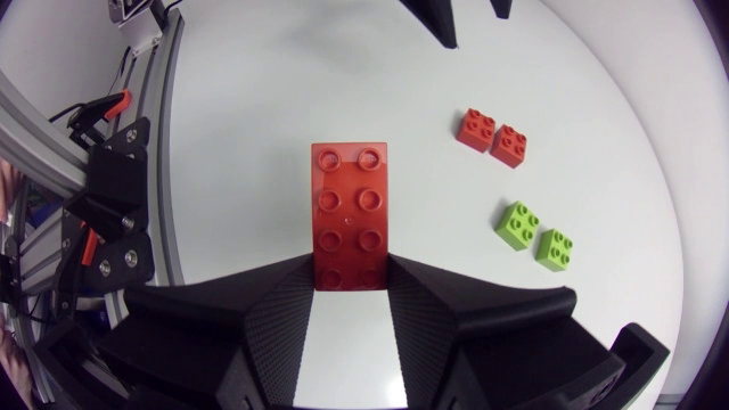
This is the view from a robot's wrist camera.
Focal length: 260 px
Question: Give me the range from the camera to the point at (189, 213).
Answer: The camera is 19.9cm from the point at (189, 213).

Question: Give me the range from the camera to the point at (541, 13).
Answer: The camera is 39.6cm from the point at (541, 13).

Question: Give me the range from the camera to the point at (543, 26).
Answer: The camera is 36.4cm from the point at (543, 26).

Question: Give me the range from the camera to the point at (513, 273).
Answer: The camera is 19.1cm from the point at (513, 273).

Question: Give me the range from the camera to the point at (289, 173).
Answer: The camera is 21.6cm from the point at (289, 173).

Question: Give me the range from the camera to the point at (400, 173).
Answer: The camera is 22.0cm from the point at (400, 173).

